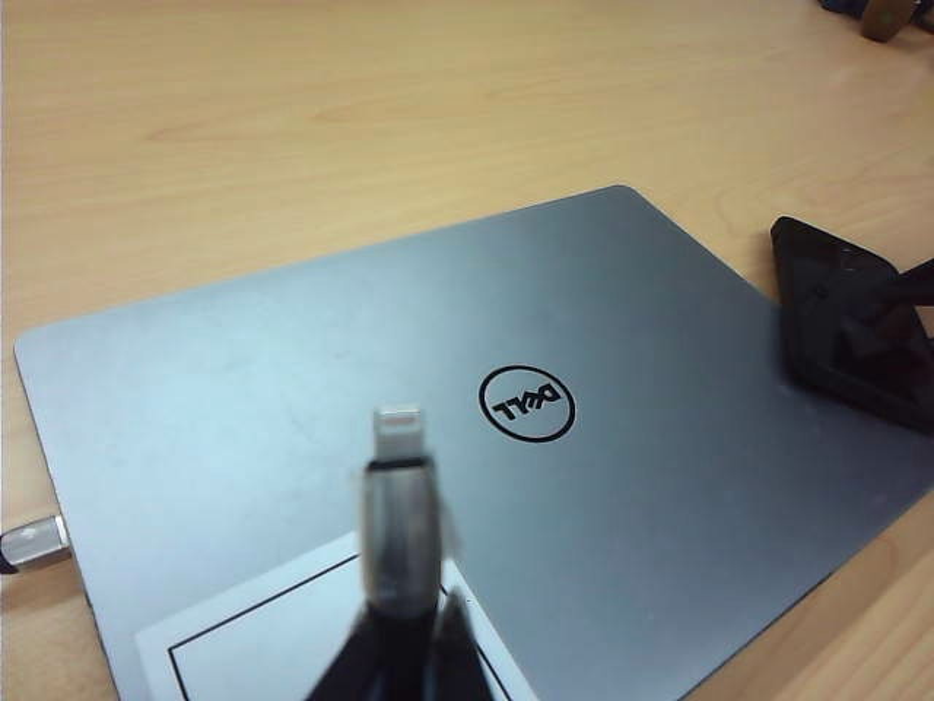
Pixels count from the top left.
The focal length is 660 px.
Operator: left or right for the silver Dell laptop at pixel (650,492)
Robot: right
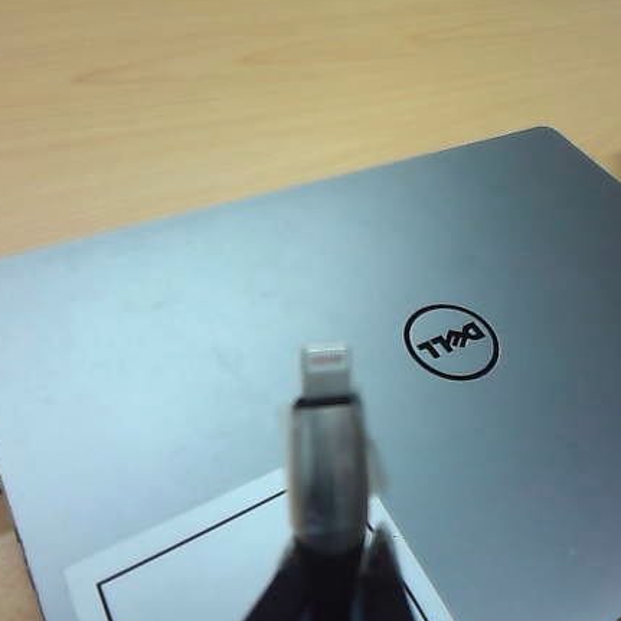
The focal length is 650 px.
Operator: left or right for the silver Dell laptop at pixel (574,432)
Robot: right
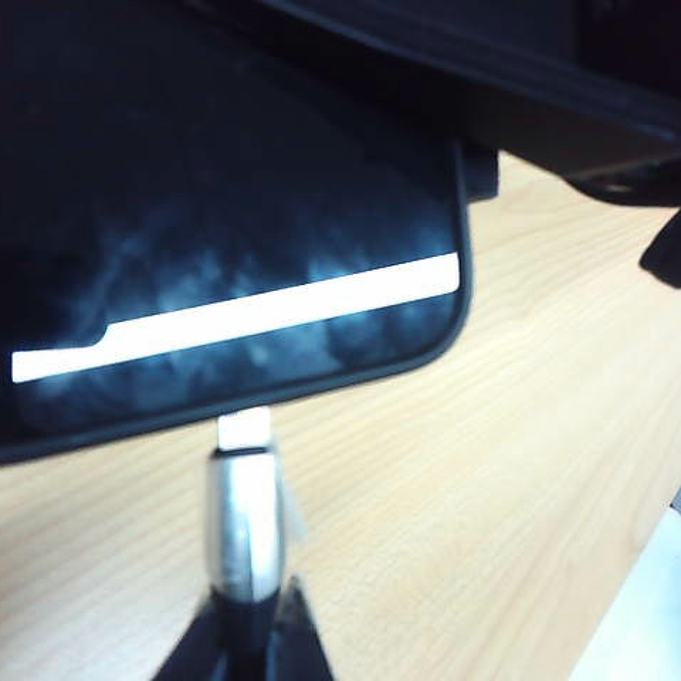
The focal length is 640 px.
Operator: left or right for the black phone at pixel (132,226)
Robot: left
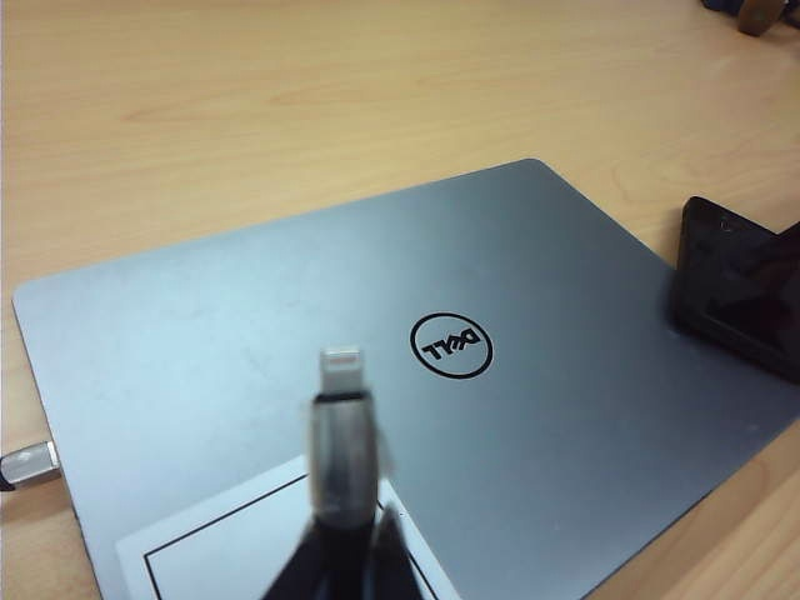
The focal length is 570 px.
Operator: left or right for the black phone at pixel (738,278)
Robot: right
